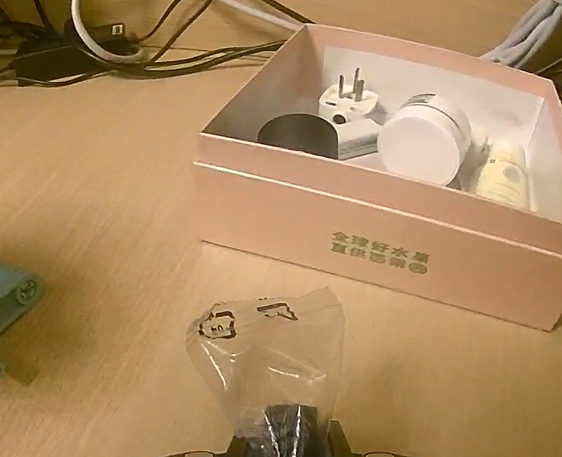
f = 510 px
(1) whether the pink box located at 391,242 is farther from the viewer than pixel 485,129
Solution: No.
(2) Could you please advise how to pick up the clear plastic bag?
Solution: Pinch it gently.
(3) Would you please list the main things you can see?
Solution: Open box with assorted items, plug adapter, clear plastic bag, cables, wooden surface.
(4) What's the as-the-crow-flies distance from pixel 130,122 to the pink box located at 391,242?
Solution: Approximately 9.5 inches.
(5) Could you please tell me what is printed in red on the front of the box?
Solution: The printing on the front of the box is greenish Chinese characters, not red.
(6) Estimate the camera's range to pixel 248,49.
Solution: Approximately 18.6 inches.
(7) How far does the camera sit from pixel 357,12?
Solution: Approximately 17.3 inches.
